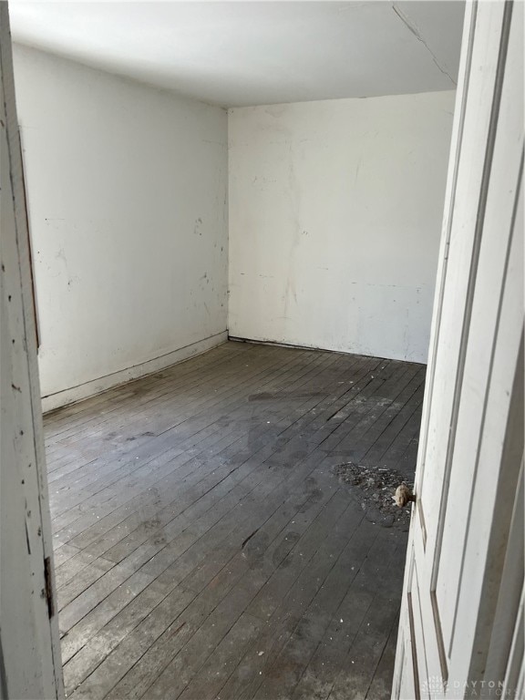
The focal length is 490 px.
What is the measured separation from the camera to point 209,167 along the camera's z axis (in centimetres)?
560

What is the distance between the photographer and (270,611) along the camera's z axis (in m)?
2.06

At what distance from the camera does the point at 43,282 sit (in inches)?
152

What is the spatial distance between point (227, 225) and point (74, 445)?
3.51m

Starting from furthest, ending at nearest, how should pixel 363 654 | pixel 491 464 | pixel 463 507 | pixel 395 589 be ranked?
pixel 395 589
pixel 363 654
pixel 463 507
pixel 491 464

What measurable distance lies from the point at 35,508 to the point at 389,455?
2.92 metres

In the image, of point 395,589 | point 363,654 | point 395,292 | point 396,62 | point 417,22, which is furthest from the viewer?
point 395,292

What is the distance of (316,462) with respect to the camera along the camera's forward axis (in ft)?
10.9

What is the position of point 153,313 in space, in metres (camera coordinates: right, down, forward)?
(-1.12, -0.38, 5.08)

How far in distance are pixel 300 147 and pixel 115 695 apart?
526cm

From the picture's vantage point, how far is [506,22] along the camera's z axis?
0.68 m

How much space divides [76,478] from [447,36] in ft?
12.2

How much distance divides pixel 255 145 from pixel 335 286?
74.5 inches

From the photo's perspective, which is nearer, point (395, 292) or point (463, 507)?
point (463, 507)

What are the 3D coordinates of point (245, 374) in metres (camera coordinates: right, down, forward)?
(-0.18, 0.25, 5.14)

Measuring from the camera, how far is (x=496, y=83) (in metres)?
0.71

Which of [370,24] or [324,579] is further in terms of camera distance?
[370,24]

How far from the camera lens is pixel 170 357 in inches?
213

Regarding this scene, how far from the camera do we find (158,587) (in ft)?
7.16

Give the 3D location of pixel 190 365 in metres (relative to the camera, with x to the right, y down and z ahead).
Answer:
(-0.79, 0.17, 5.45)

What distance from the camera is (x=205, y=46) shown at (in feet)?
11.3

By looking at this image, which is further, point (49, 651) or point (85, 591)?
point (85, 591)

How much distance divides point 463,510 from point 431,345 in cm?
55
